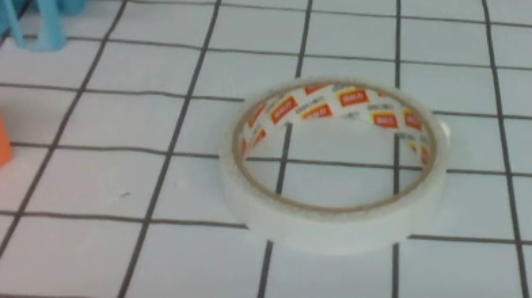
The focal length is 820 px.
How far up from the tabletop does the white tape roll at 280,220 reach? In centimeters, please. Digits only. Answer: 1.8
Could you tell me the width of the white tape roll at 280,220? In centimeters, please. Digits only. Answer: 8.8
